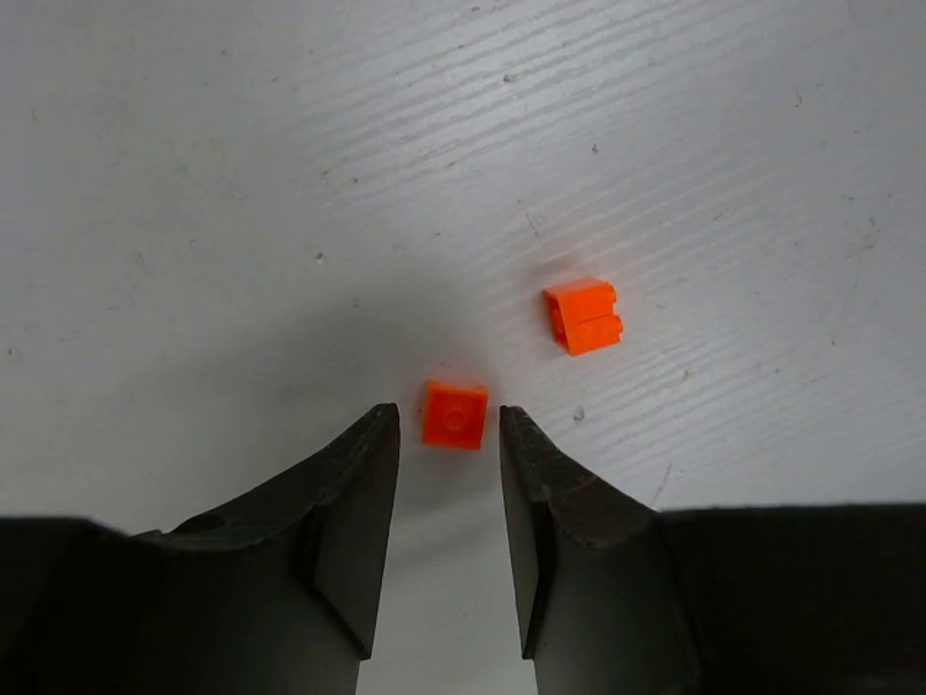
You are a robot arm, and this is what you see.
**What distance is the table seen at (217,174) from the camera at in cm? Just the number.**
13.9

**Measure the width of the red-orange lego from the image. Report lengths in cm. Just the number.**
1.7

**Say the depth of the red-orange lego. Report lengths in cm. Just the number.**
15.0

